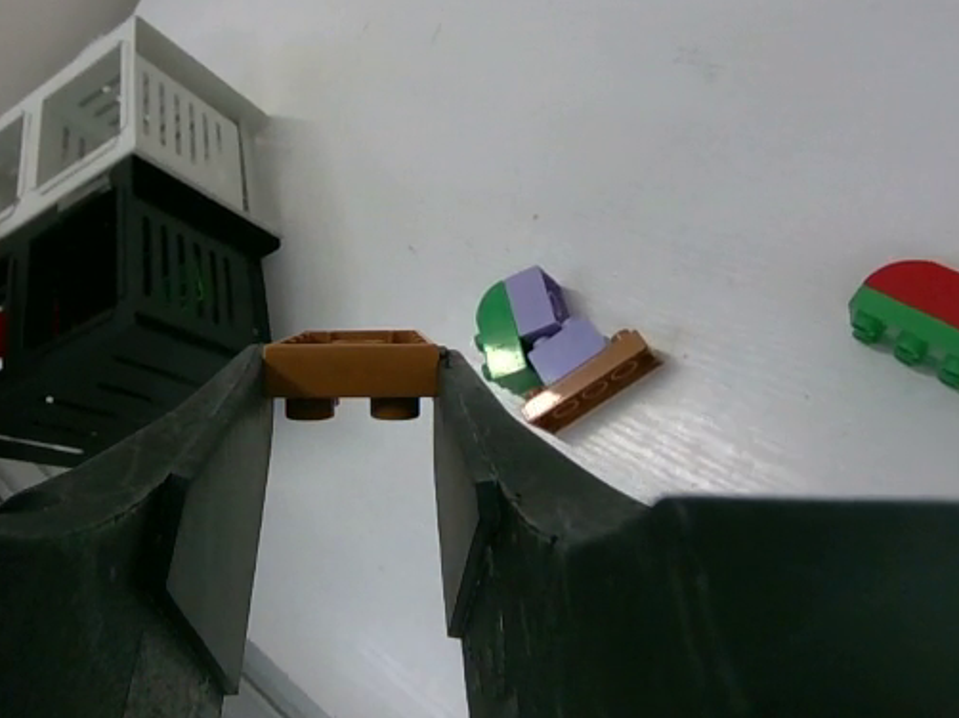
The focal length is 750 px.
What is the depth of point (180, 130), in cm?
46.7
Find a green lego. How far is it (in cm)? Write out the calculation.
Pixel: (499, 340)
Edge pixels: (482, 299), (518, 394)
Size in pixels = √((518 - 482)² + (394 - 299)²) = 102 px
Real size ≈ 4.9 cm
Distance = focal length · real size / size in pixels = 750 · 4.9 / 102 = 36.0 cm
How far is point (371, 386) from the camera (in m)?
0.141
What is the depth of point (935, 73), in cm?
32.6
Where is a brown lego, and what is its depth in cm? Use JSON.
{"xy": [625, 359], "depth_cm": 32.6}
